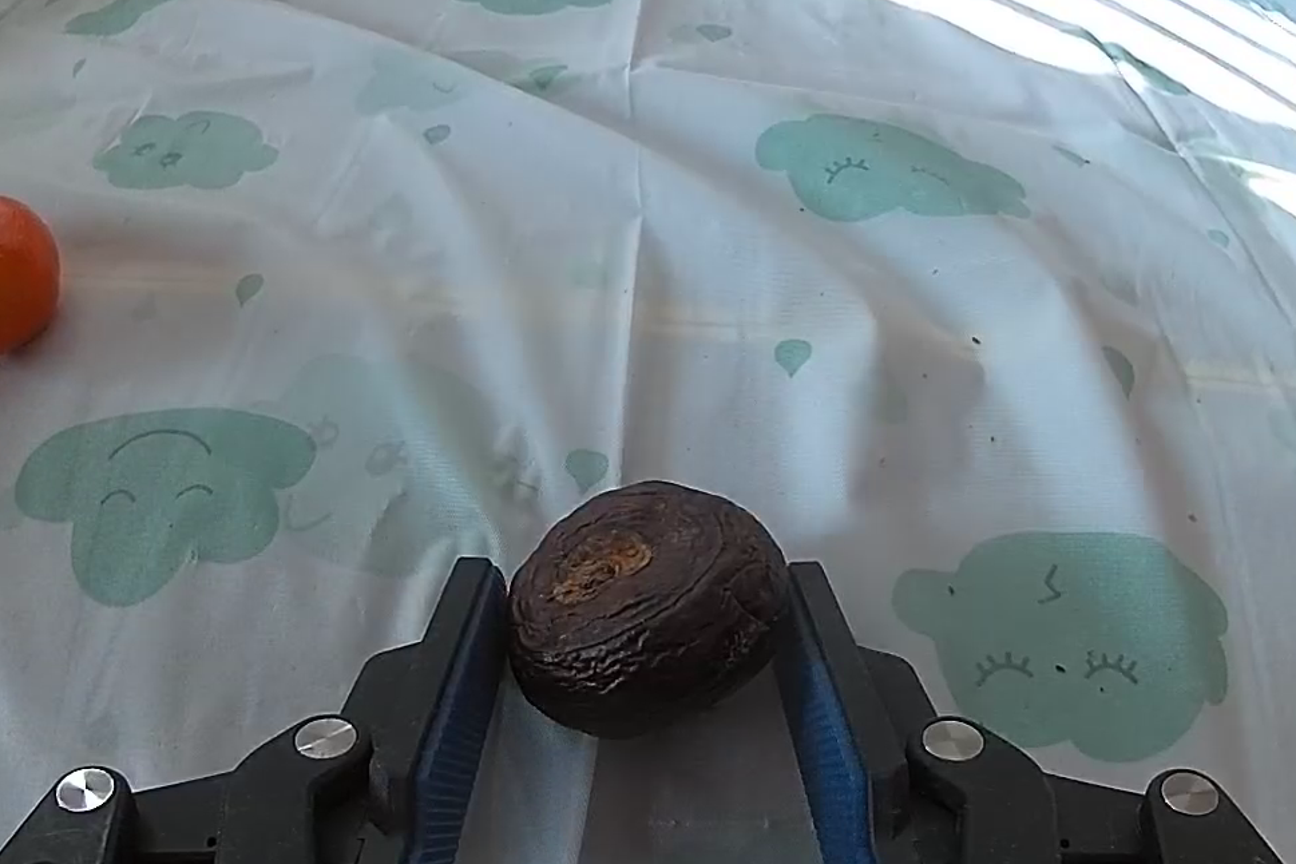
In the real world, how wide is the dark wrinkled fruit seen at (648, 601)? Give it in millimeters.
Measured across, the dark wrinkled fruit seen at (648, 601) comes to 38 mm.
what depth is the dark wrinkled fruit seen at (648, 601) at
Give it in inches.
The camera is separated from the dark wrinkled fruit seen at (648, 601) by 3.9 in.
